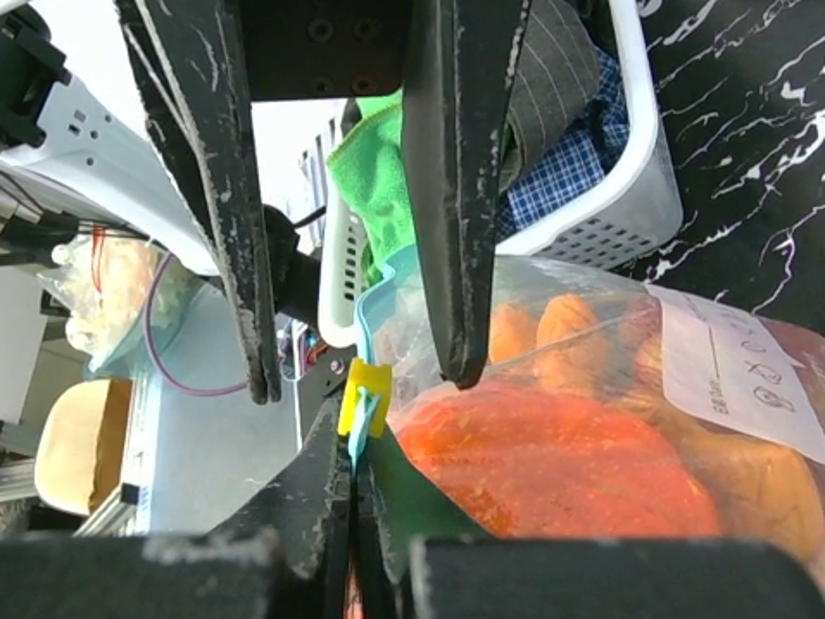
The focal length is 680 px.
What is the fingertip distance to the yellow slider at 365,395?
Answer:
32 mm
